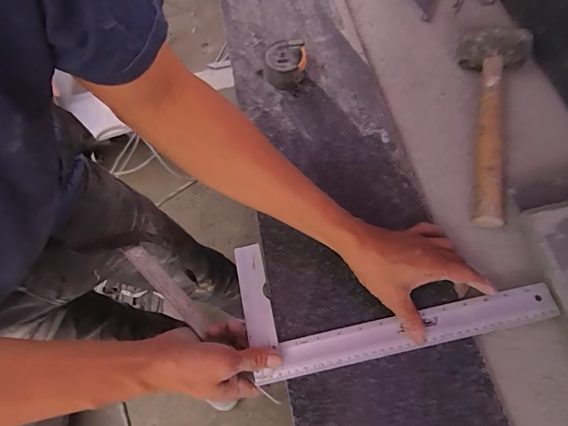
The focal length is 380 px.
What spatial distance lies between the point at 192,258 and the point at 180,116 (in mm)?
414

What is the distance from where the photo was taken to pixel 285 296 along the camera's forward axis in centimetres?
47.2

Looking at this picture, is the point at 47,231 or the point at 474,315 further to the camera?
the point at 474,315

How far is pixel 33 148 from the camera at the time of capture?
26.8 cm

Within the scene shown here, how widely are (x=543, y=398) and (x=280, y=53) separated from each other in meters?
0.563

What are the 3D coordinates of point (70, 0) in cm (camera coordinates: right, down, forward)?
(-12.0, -12.0, 21.3)

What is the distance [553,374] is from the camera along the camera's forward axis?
42.9 cm

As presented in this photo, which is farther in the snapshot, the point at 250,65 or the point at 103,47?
the point at 250,65

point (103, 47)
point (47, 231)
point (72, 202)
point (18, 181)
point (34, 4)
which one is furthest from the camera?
point (72, 202)

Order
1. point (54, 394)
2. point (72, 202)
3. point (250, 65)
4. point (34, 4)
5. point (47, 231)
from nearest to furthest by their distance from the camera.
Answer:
point (34, 4) < point (54, 394) < point (47, 231) < point (72, 202) < point (250, 65)

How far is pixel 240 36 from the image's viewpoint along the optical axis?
683mm

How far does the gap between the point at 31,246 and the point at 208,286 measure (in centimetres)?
40.2

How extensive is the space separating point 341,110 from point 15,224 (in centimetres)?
44.9

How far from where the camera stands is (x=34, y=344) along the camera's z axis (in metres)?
0.352

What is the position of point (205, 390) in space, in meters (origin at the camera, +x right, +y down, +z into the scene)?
(-0.080, 0.181, 0.389)

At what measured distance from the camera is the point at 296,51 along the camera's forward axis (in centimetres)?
59.6

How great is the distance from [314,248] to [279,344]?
126 mm

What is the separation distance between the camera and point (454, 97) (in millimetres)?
603

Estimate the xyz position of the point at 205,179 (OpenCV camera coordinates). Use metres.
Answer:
(-0.079, -0.034, 0.384)

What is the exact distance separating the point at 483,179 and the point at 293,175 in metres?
0.290

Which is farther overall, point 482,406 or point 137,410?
point 137,410

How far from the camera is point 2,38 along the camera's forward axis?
207 millimetres

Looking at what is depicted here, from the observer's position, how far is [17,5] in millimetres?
198
